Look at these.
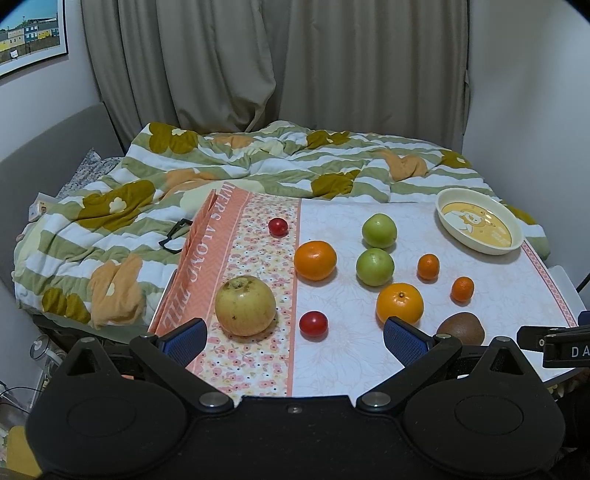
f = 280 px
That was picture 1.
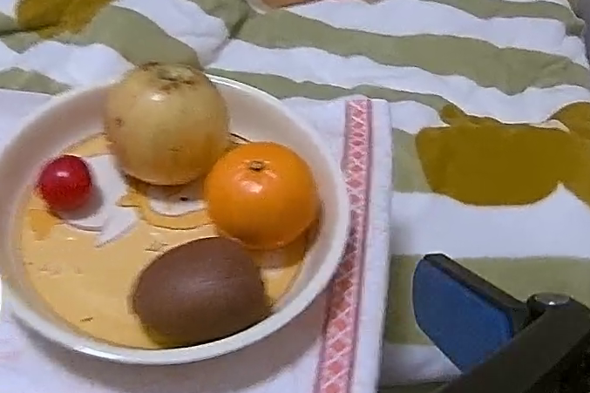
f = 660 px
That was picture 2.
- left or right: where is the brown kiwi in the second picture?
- Left
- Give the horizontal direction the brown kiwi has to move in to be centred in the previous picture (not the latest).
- Left
